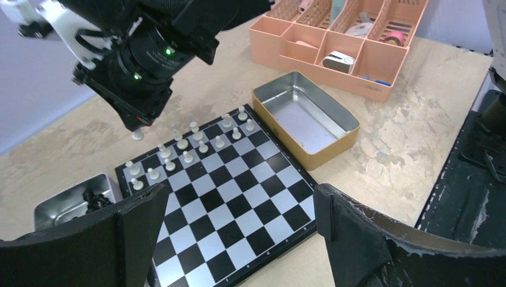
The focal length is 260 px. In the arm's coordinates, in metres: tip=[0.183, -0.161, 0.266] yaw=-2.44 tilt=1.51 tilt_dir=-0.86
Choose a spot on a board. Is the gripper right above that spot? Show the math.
Board: at (239, 212)
Going straight down, the gripper lands at: (270, 282)
Error right in the picture: about -0.043 m
Error up in the picture: about 0.093 m
Picture right, in the arm's axes = (cos(yaw), sin(yaw)) = (cos(-2.44), sin(-2.44)) = (-0.764, -0.645)
Picture up, in the arm's axes = (-sin(yaw), cos(yaw)) = (0.645, -0.764)
Move = error right * picture right + error up * picture up = -0.043 * (-0.764, -0.645) + 0.093 * (0.645, -0.764) = (0.093, -0.043) m
Goal = tip + move = (0.183, -0.161) + (0.093, -0.043) = (0.276, -0.204) m
Distance to move = sqrt(0.093^2 + (-0.043)^2) = 0.102 m
Lined up (within 0.02 m)? 0.102 >= 0.02, so no
